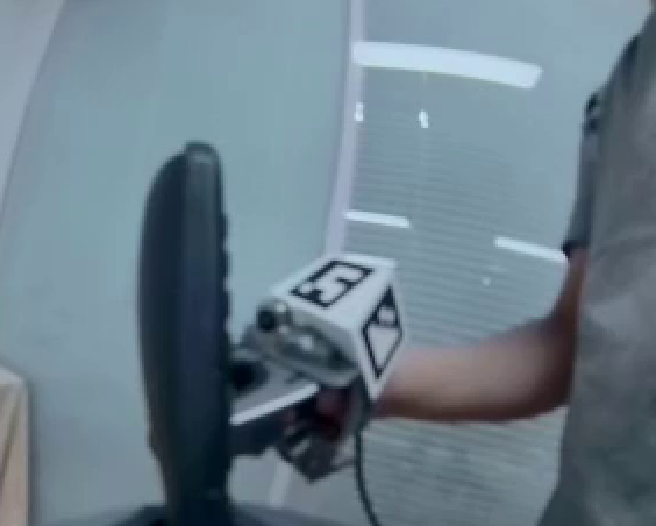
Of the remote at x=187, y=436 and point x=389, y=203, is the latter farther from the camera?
yes
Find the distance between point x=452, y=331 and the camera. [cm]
75.0 centimetres
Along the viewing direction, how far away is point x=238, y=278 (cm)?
79.1 centimetres
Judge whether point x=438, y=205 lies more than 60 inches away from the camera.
no
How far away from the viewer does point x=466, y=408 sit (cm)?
30.7 centimetres
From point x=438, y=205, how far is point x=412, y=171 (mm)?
92 millimetres
